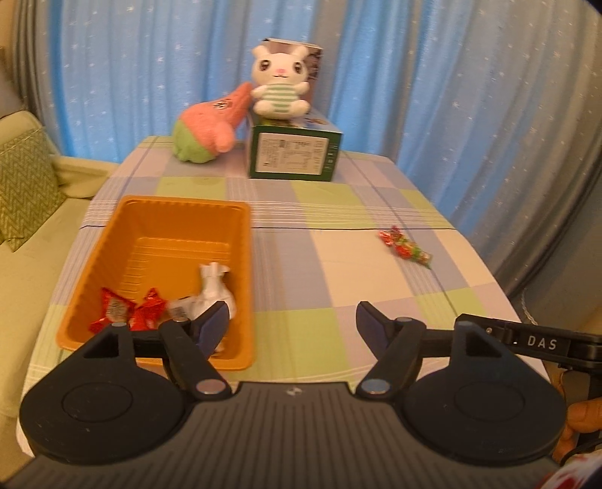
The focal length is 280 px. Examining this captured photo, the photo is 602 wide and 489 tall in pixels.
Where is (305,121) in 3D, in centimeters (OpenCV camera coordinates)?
(2.8, -27.5, 62.4)

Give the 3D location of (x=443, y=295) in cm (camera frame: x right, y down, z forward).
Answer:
(26.5, 10.3, 44.1)

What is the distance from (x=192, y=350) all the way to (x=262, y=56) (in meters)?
0.639

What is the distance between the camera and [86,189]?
0.952 meters

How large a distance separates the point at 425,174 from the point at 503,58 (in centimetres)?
58.2

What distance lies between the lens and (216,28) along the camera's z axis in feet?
2.365

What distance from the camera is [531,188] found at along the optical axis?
86.7 centimetres

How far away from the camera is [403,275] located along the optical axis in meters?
0.466

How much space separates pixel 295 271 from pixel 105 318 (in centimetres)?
28.2

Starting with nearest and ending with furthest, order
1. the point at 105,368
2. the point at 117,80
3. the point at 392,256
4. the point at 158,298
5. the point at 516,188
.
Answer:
1. the point at 105,368
2. the point at 158,298
3. the point at 392,256
4. the point at 117,80
5. the point at 516,188

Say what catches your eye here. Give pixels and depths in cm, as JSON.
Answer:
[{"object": "white plush rabbit", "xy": [280, 90], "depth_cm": 54.4}, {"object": "white packet", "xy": [214, 287], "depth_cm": 34.3}, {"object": "orange tray", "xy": [240, 271], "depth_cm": 33.3}, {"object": "green box", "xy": [295, 154], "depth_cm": 61.0}, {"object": "pink plush", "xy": [210, 128], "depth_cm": 58.6}]

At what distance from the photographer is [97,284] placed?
284 mm

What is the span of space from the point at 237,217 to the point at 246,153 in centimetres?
28.9

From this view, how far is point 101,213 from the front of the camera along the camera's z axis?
1.452ft

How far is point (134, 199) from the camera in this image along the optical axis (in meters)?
0.390

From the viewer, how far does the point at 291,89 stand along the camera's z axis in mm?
549

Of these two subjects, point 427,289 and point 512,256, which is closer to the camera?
point 427,289

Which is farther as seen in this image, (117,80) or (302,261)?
(117,80)
